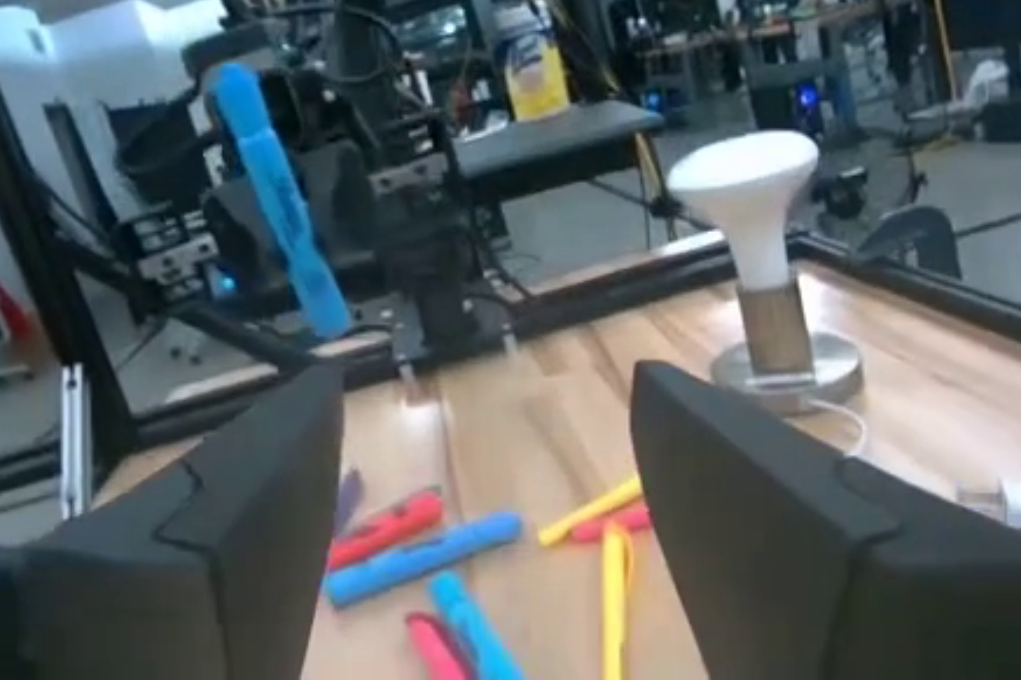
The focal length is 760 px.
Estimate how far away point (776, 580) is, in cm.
7.2
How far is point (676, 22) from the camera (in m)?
5.478
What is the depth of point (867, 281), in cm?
65.5
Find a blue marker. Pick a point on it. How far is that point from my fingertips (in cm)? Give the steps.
Where the fingertips would meet: pixel (494, 394), depth ≈ 10.9 cm
Blue marker: pixel (237, 85), depth ≈ 30.8 cm
Forward = object depth - fingertip depth = 30.8 - 10.9 = 19.9 cm
Right of the fingertips ≈ -8.5 cm
Down from the fingertips ≈ -9.2 cm
Total distance = sqrt(forward^2 + right^2 + down^2) = sqrt(19.9^2 + (-8.5)^2 + (-9.2)^2) = 23.5 cm
